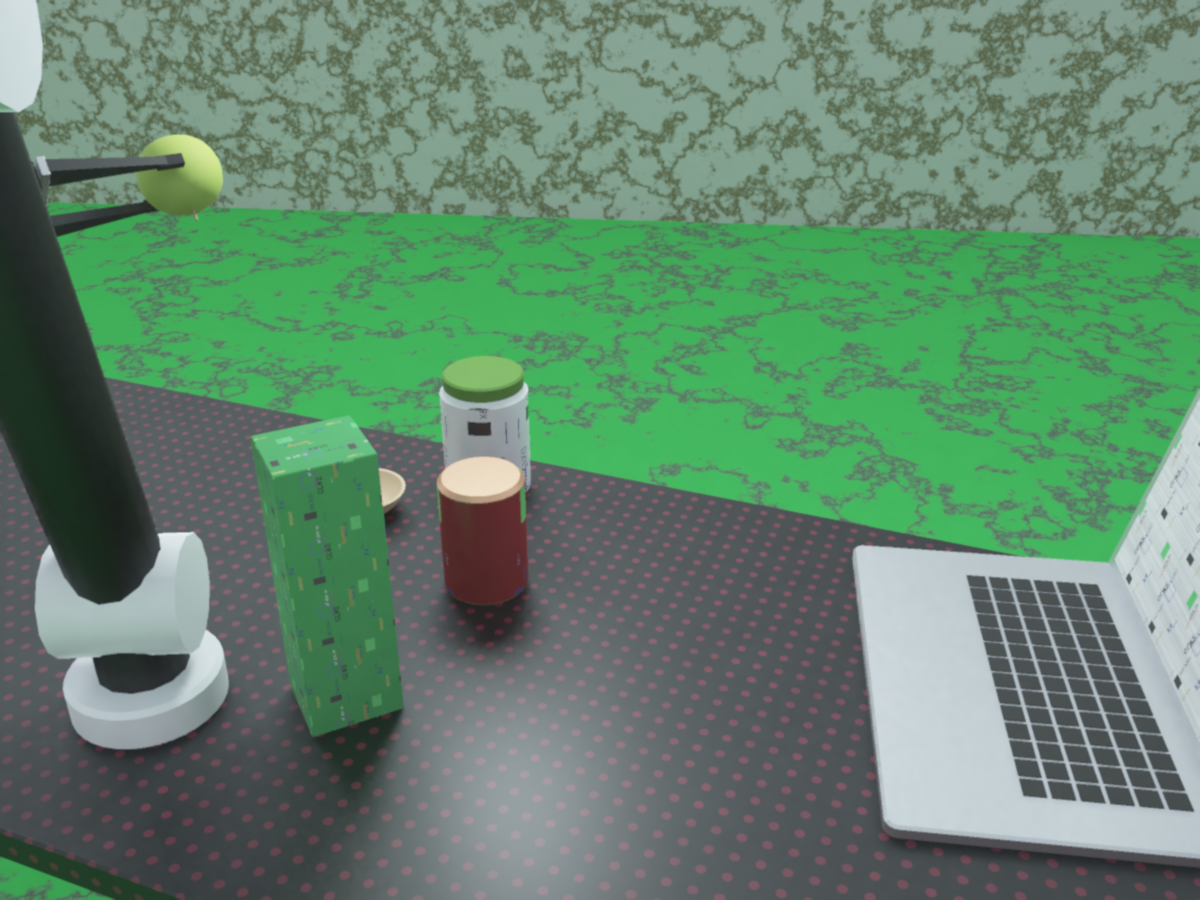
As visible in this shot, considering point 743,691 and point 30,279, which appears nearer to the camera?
point 30,279

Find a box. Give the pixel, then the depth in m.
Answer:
[330, 570], 0.799 m

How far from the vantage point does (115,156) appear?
4.276 metres

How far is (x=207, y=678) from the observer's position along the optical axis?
0.862 metres

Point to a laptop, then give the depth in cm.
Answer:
(1045, 686), 88.6 cm

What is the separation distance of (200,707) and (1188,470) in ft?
2.602

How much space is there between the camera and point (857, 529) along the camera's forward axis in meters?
1.105

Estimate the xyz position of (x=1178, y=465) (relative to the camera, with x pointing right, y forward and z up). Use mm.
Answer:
(475, 952, -13)

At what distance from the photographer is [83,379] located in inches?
27.37

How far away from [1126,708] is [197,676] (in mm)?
694

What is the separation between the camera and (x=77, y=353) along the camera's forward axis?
684 millimetres

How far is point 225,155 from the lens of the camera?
4233 mm

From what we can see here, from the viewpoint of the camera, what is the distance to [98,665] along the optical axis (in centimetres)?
84.1

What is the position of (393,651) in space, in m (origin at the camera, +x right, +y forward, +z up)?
(-0.152, 0.855, -0.149)

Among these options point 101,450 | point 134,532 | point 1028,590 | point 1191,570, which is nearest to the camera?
point 101,450

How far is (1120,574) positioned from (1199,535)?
12.4 cm

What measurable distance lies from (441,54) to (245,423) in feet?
9.853

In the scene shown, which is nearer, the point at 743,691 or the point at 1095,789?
the point at 1095,789

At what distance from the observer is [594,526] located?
1110 millimetres
